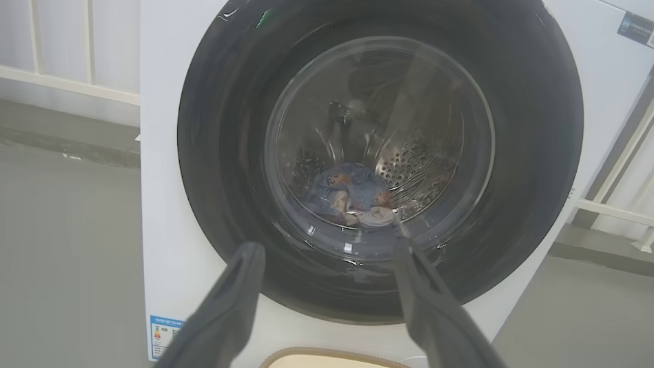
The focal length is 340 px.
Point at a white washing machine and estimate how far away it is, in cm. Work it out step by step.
Position in the image: (391, 87)
Edges: (142, 160), (602, 160)
Span in the image = 602 - 142 = 460 px
Real span ≈ 59.9 cm
Distance = focal length × real span / span in the image = 340 × 59.9 / 460 = 44.3 cm
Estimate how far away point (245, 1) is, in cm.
32.4
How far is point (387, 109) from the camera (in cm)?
45.1
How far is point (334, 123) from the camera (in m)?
0.460
